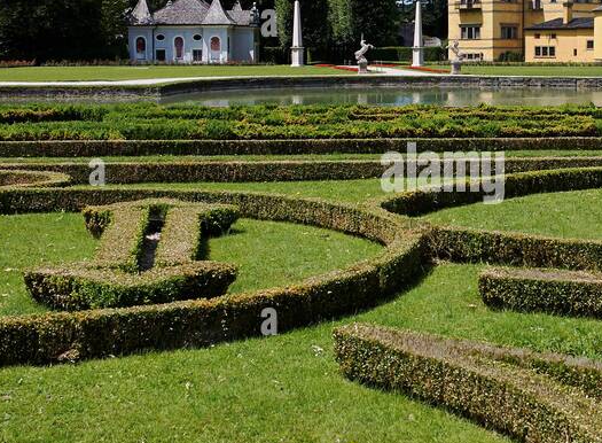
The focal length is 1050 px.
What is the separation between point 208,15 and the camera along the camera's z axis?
236ft

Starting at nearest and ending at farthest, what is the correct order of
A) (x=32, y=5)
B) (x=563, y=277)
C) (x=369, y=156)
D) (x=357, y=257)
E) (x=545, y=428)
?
(x=545, y=428)
(x=563, y=277)
(x=357, y=257)
(x=369, y=156)
(x=32, y=5)

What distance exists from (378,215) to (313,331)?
3.84 m

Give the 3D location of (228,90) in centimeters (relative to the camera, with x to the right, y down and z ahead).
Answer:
(-297, -554, 4522)

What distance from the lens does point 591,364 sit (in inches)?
291

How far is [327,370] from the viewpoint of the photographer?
8361 millimetres

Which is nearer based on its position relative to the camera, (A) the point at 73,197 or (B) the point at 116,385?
(B) the point at 116,385

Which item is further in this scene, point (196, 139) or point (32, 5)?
point (32, 5)

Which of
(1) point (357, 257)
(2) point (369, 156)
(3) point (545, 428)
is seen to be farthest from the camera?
(2) point (369, 156)

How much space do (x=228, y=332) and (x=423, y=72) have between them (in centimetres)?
4873

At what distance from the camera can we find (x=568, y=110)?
85.0ft

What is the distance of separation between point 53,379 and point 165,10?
220 feet

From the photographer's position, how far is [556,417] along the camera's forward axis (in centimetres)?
645

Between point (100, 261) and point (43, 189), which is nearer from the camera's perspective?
point (100, 261)

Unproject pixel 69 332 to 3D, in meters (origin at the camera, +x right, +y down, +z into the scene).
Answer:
(-1.83, 0.89, 8.76)

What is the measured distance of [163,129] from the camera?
72.3 ft

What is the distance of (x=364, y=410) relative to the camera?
7.51 metres

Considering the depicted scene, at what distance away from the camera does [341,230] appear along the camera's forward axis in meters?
14.1

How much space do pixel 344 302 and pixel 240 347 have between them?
127 cm

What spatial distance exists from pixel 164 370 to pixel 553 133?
15.5 metres

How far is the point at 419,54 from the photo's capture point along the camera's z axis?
64909 millimetres

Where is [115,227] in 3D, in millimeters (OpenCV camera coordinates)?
(-2032, 71, 12063)

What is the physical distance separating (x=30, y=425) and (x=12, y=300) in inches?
137
